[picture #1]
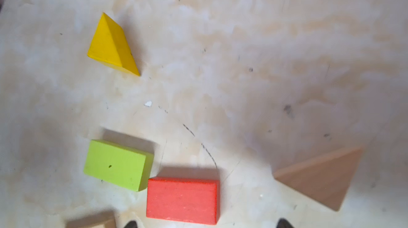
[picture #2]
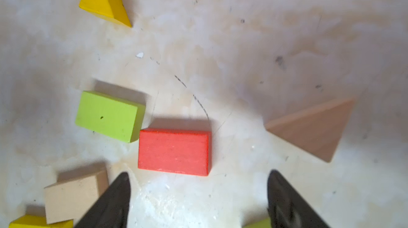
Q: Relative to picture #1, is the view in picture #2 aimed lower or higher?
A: lower
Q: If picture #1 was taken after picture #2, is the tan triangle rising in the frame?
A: no
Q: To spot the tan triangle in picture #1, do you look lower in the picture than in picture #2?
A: yes
